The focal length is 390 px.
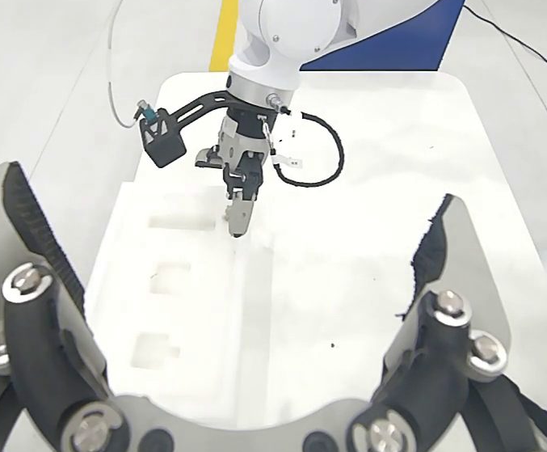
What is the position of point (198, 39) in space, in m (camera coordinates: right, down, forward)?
(-0.364, -0.911, 1.773)

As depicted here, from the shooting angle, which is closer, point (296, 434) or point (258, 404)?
point (296, 434)

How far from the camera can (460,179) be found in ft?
2.050

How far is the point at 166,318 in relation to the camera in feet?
1.558

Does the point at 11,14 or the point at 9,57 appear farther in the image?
the point at 11,14

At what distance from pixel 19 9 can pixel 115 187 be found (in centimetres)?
152.6

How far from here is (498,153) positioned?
1.449 metres

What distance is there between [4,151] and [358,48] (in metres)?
1.399

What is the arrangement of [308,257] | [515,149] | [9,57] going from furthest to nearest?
1. [9,57]
2. [515,149]
3. [308,257]

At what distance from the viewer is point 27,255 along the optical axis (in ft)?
0.293

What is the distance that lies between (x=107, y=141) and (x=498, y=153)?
4.856 ft

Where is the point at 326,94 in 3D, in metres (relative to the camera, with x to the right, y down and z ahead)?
(0.103, -0.252, 0.728)

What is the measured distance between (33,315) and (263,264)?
47.5 cm

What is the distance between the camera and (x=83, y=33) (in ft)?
5.911

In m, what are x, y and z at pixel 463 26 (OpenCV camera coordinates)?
(0.944, -0.981, 1.850)

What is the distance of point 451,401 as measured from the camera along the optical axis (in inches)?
2.96

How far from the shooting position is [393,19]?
360mm

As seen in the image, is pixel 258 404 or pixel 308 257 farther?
pixel 308 257

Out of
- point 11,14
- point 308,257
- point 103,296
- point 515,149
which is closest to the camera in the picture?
point 103,296

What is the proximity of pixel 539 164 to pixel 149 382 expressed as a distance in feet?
5.001

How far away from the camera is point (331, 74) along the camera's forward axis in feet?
2.486

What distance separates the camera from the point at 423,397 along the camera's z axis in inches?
2.93

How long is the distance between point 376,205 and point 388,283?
124 mm
